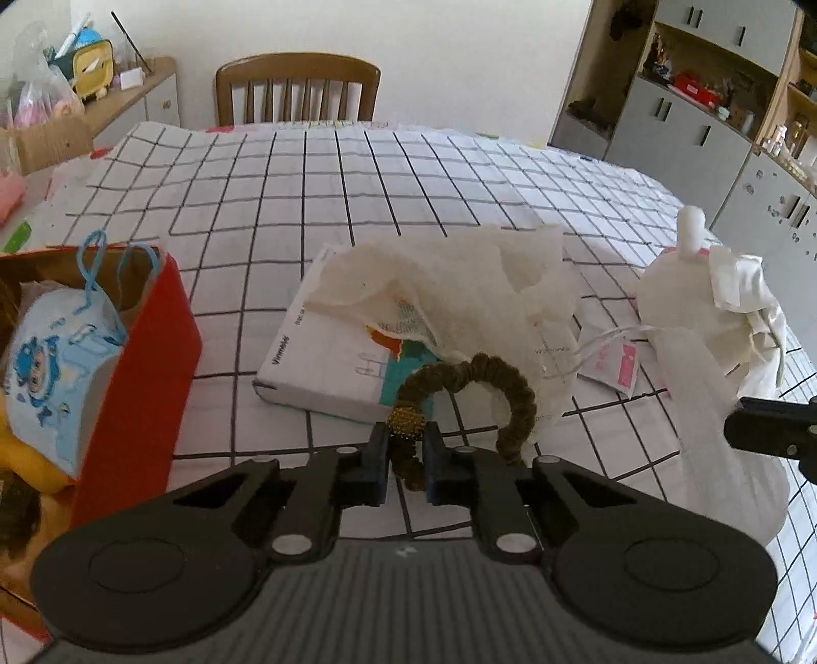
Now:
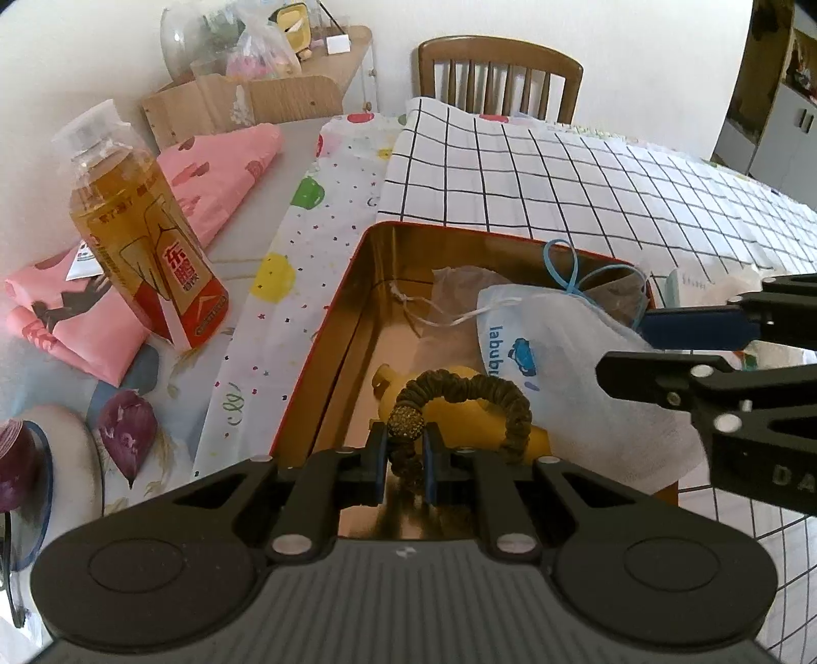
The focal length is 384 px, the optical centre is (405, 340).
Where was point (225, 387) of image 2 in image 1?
out of view
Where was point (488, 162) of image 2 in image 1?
[173, 175]
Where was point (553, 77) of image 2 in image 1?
[350, 85]
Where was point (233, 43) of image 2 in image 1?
[19, 94]
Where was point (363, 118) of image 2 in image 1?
[103, 153]
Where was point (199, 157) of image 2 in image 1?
out of view
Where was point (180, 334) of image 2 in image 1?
out of view
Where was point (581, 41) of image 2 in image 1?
[389, 45]
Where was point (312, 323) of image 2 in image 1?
out of view
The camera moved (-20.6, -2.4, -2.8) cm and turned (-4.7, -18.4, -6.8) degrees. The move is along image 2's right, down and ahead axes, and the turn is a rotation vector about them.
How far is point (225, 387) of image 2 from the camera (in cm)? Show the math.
In image 1: out of view, so can't triangulate
Estimated depth ≈ 24.3 cm
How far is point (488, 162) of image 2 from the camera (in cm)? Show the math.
In image 1: (173, 175)
Lens distortion: too large to triangulate
Estimated depth ≈ 39.7 cm
